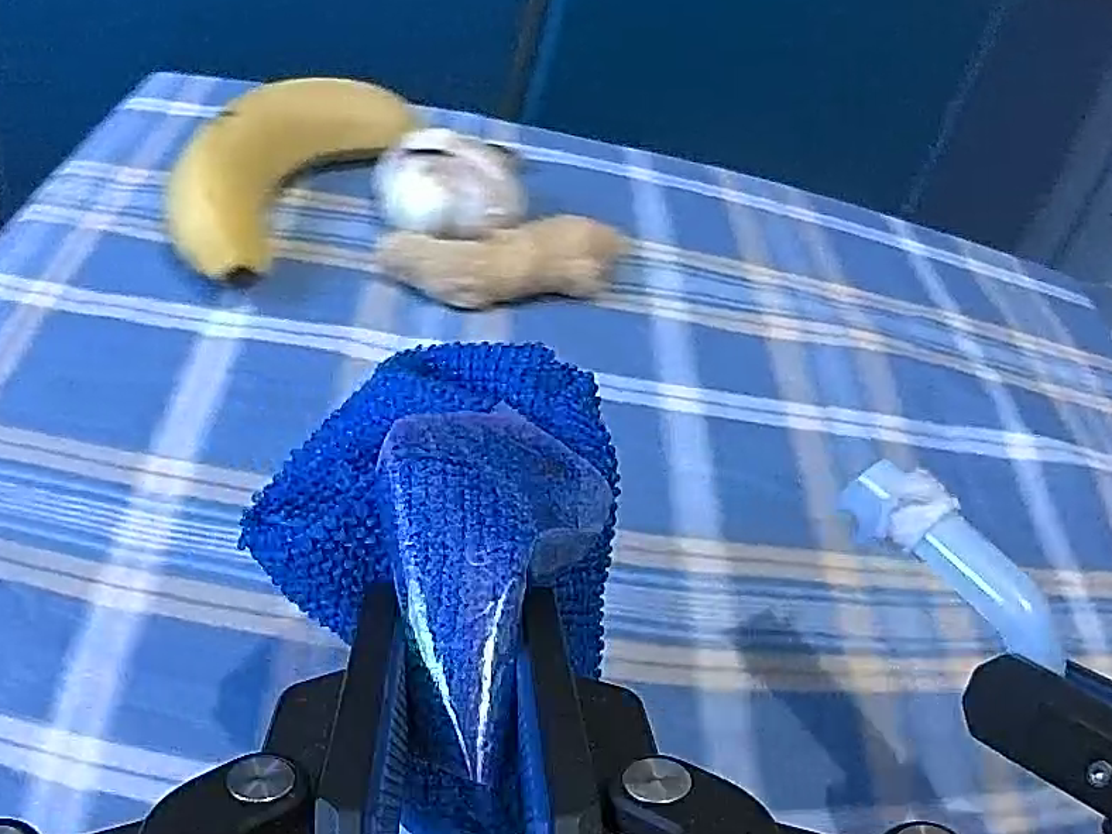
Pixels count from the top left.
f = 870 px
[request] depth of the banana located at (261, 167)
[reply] Approx. 314 mm.
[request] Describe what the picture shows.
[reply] A black gripper holds a blue cloth and a piece of clear plastic over a plaid-covered table with a banana, a garlic bulb and a ginger root, while a light blue tube-like object is held by another black tool at the right.
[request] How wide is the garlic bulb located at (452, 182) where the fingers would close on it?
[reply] Approx. 57 mm.
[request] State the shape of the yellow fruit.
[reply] It is long and curved, like a crescent.
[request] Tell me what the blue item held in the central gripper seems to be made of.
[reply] It seems to be made of textured woven fabric, like a microfiber cloth, with clear plastic over part of it.
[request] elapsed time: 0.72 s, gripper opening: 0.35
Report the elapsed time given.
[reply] The elapsed time is 0.72 s.
